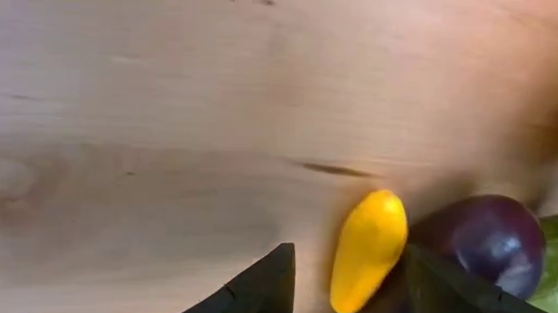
- Could you tell me how far to the left or right the purple eggplant seen at (x=484, y=232) is from the fingers?
[A] left 48 millimetres
[B] right 48 millimetres
- [B] right 48 millimetres
- Side offset from my fingertips to the yellow pepper seen at (x=372, y=241)? (in millimeters) Roughly is fine.
- Right 11 millimetres
- Along the tool's pointing axis, how far past the tip is the yellow pepper seen at (x=372, y=241)? (in millimeters) Roughly is fine.
- 6 millimetres
- How far forward until the jaws are level with the purple eggplant seen at (x=484, y=232)? (in millimeters) Roughly is fine.
- 7 millimetres
